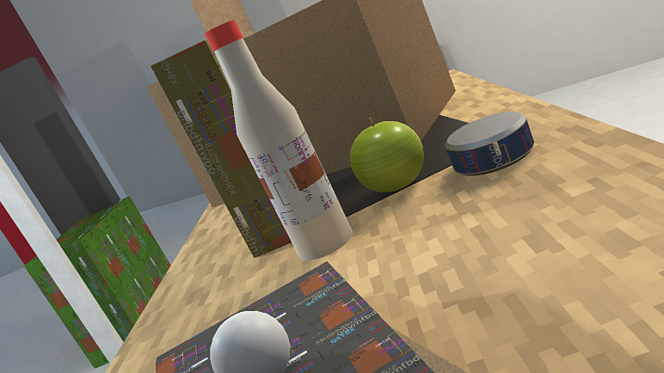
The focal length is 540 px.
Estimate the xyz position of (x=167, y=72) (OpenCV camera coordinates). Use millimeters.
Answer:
(-163, -113, 539)

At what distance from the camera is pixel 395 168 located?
0.562 m

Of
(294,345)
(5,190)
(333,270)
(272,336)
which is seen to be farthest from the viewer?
(5,190)

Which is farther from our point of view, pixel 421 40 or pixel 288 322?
pixel 421 40

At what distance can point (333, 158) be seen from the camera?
77.9 centimetres

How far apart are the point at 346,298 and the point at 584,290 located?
13.9cm

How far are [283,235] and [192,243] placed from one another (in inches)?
9.04

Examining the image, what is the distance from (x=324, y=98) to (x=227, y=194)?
0.232 meters

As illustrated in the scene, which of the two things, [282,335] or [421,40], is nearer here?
[282,335]

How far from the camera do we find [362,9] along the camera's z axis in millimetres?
674

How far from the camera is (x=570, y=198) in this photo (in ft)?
1.377

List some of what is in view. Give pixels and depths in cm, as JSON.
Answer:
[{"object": "ball", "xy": [249, 351], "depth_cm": 25.4}, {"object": "can", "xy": [489, 143], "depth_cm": 51.7}, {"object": "bottle", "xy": [280, 151], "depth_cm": 49.2}]

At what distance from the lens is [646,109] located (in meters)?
2.490

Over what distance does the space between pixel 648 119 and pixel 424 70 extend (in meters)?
2.015

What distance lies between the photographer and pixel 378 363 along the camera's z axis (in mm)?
253

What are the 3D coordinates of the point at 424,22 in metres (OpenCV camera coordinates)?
(0.148, -0.263, 0.872)

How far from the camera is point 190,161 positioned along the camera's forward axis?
2.915 feet

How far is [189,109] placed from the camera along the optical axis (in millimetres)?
550
